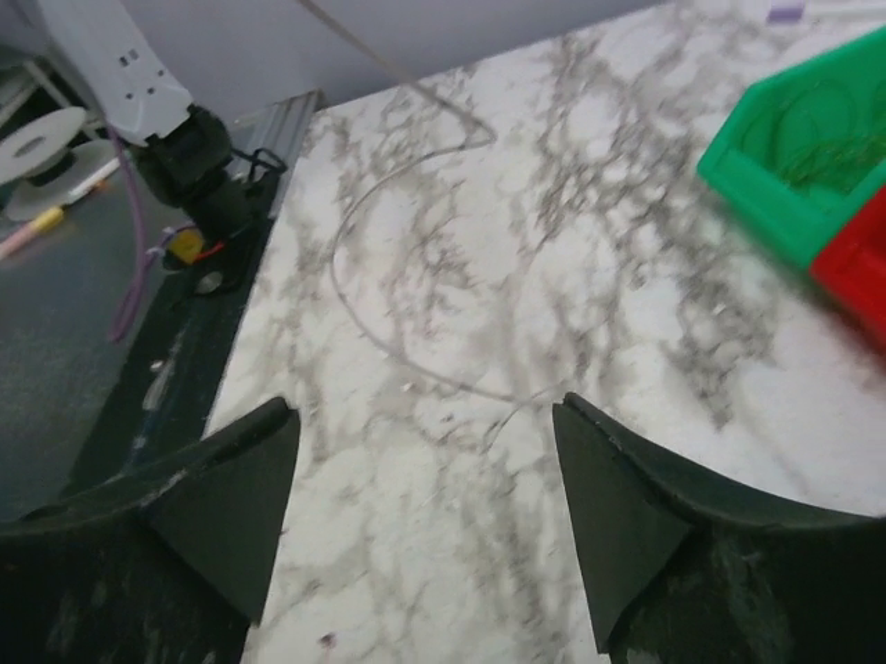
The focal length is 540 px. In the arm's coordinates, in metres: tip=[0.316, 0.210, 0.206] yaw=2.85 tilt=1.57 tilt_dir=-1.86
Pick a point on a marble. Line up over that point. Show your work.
Marble: at (548, 262)
Where the gripper would land: (539, 591)
Offset right in the image: about 0.036 m
Offset up in the image: about 0.245 m
Image right, in the arm's axes = (cos(yaw), sin(yaw)) = (cos(2.85), sin(2.85)) = (-0.958, 0.287)
Image up, in the arm's axes = (-sin(yaw), cos(yaw)) = (-0.287, -0.958)
Move = offset right * image right + offset up * image up = 0.036 * (-0.958, 0.287) + 0.245 * (-0.287, -0.958) = (-0.105, -0.224) m
Target = tip + move = (0.316, 0.210) + (-0.105, -0.224) = (0.211, -0.014) m
Length of the move = sqrt((-0.105)^2 + (-0.224)^2) = 0.247 m
Lined up before moving (within 0.02 m)? 0.247 >= 0.02, so no
